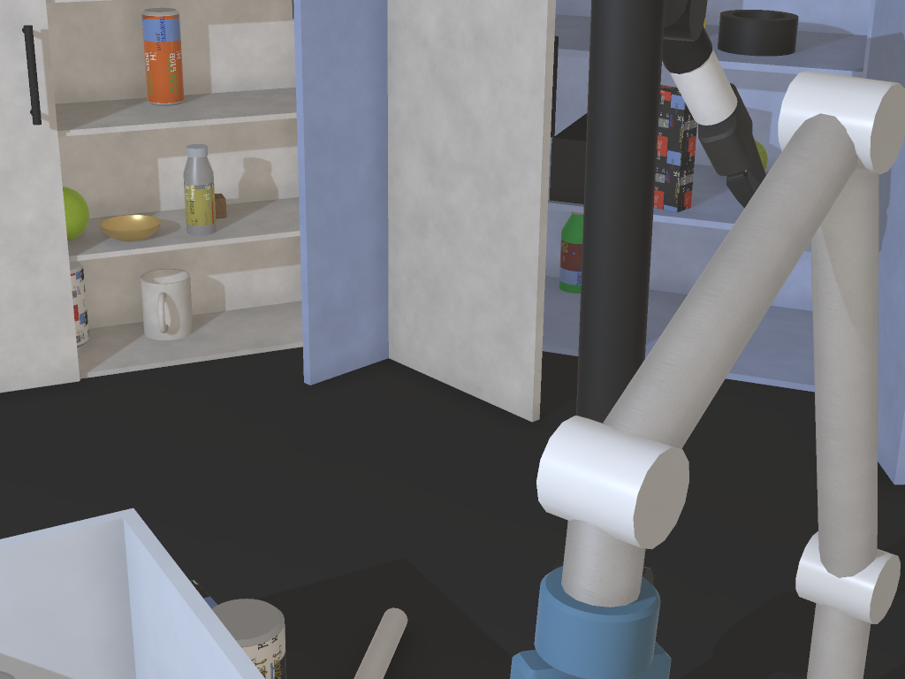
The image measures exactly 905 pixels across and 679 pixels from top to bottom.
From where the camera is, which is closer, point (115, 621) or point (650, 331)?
point (115, 621)

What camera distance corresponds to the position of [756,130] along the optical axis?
221.8 cm

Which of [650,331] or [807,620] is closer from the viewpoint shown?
[807,620]

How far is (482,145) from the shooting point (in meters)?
1.825

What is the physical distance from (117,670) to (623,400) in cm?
59.8

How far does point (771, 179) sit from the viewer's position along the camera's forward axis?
91.8cm

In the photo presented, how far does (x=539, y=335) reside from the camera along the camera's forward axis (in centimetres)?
184.0

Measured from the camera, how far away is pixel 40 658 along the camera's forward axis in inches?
46.05

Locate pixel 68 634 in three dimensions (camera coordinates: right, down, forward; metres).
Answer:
(-0.322, 0.248, 1.176)

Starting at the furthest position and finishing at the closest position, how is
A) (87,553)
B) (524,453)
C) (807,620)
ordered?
(524,453) > (807,620) > (87,553)

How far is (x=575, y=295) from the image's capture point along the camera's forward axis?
2.339m

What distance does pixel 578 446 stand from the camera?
809mm

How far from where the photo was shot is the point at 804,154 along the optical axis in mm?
921

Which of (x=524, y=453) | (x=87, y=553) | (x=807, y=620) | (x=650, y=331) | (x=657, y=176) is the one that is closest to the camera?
(x=87, y=553)

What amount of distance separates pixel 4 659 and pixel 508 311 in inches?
34.98

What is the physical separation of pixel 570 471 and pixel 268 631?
49.6 cm

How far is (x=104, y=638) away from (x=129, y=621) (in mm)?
24

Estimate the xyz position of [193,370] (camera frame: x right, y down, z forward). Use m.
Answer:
(-0.378, 0.044, 2.041)

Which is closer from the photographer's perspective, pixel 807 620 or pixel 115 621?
pixel 115 621

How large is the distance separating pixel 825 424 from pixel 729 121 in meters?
0.448

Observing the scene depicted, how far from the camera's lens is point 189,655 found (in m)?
1.064

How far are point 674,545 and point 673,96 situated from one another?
0.686m

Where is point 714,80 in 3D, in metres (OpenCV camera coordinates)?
(0.262, -0.260, 1.402)
